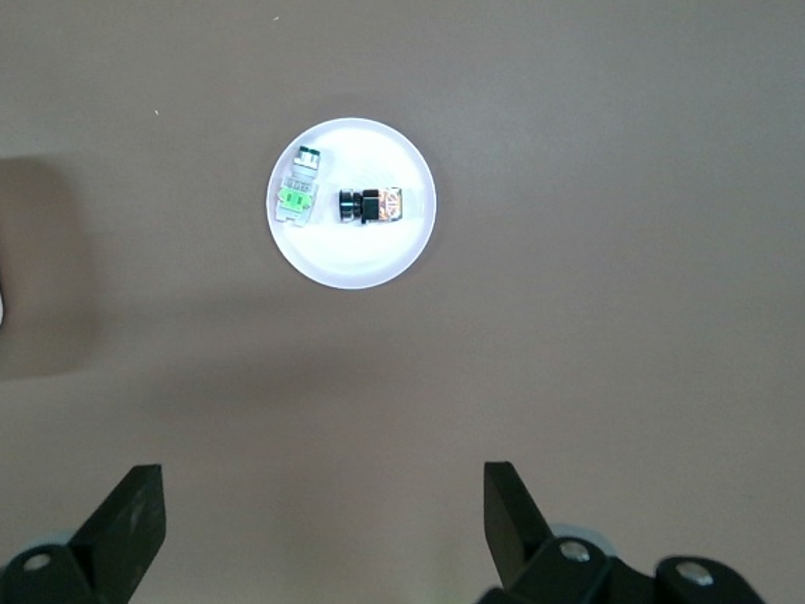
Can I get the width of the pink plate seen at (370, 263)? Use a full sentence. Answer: Width-wise, the pink plate seen at (370, 263) comes in at 18.7 centimetres.
